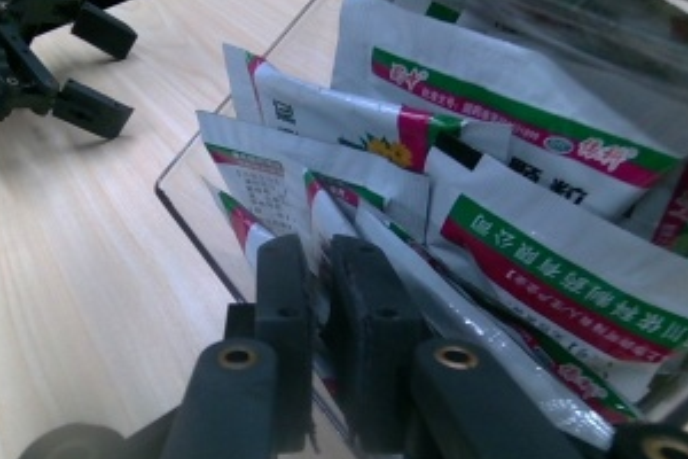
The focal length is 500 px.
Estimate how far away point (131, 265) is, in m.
0.237
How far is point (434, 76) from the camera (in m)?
0.104
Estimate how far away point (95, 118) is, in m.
0.283
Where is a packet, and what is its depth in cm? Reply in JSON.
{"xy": [606, 134], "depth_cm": 8.8}
